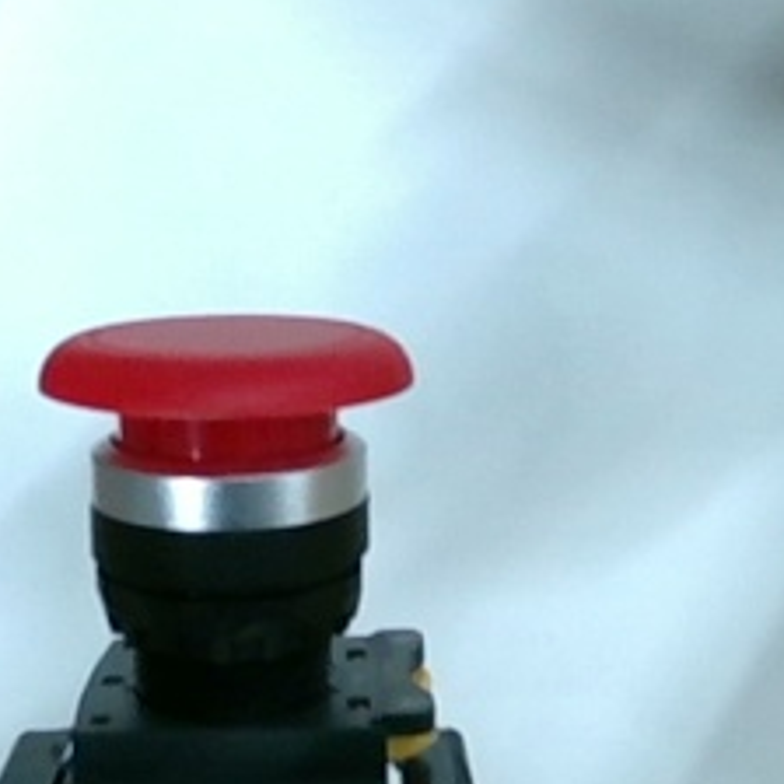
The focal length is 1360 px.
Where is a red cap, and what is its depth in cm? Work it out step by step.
Pixel: (229, 390)
Opposite edges: (47, 395), (393, 395)
Span in the image = 393 - 47 = 346 px
Physical span ≈ 3.6 cm
Distance = focal length · physical span / span in the image = 1360 · 3.6 / 346 = 14.2 cm
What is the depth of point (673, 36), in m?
0.208
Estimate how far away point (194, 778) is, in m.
0.137
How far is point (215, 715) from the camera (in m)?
0.140
